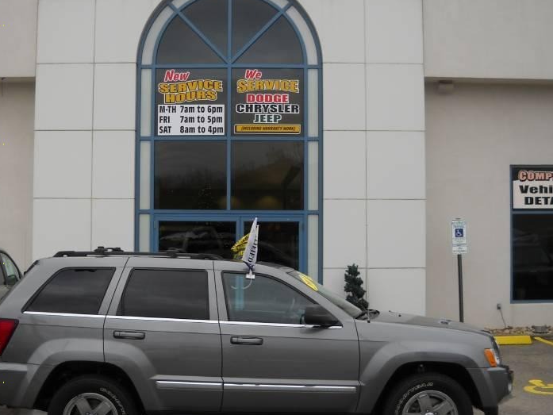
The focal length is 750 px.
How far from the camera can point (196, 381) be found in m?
6.68

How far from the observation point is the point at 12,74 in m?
14.5

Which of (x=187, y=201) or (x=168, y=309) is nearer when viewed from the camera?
(x=168, y=309)

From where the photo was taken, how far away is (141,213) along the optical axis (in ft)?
46.1

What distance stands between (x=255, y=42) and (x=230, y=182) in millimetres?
2777

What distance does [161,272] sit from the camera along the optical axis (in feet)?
23.1

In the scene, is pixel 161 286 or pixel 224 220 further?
pixel 224 220

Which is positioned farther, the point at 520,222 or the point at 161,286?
the point at 520,222

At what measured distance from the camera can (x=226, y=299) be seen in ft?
22.8

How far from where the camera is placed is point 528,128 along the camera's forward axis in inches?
617

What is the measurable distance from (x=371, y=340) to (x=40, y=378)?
2980 millimetres

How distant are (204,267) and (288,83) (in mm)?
7800

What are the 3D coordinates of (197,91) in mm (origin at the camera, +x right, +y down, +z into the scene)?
(-1503, -2216, 14151)

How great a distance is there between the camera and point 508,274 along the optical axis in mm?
15487

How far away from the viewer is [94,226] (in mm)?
13926

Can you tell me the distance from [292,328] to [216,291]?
0.77 meters

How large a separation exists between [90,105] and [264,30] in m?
3.64

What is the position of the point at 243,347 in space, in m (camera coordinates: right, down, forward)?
(-0.30, 1.24, 6.73)

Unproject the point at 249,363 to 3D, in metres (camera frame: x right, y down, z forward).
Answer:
(-0.24, 1.39, 6.71)

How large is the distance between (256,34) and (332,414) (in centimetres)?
920

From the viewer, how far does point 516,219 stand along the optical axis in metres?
15.6
